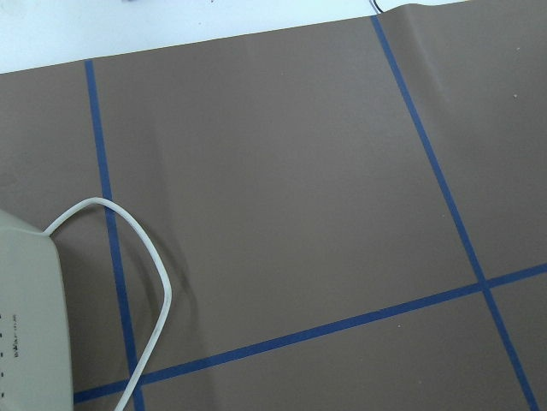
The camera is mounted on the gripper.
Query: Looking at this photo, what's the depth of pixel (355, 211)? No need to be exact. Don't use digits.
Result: Forty-eight centimetres
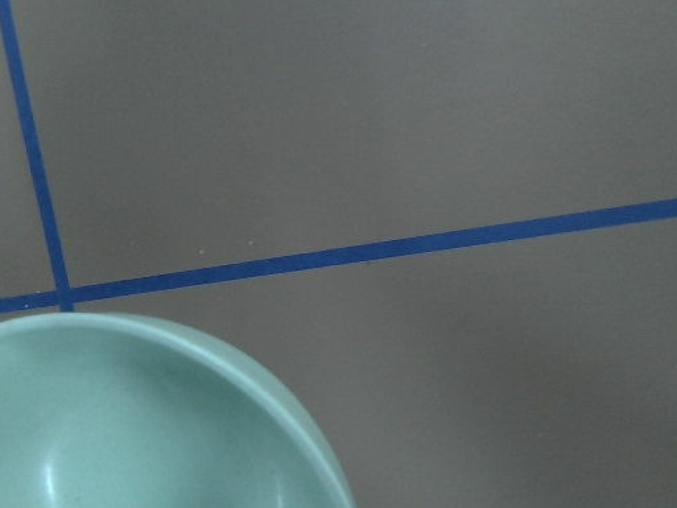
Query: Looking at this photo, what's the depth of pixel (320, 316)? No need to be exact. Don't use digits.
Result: Thirty-seven centimetres
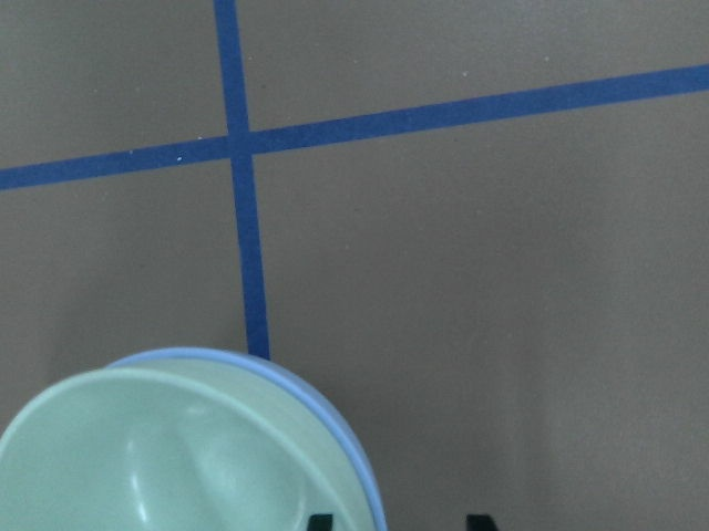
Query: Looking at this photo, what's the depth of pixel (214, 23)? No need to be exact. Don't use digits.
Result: Twenty-three centimetres
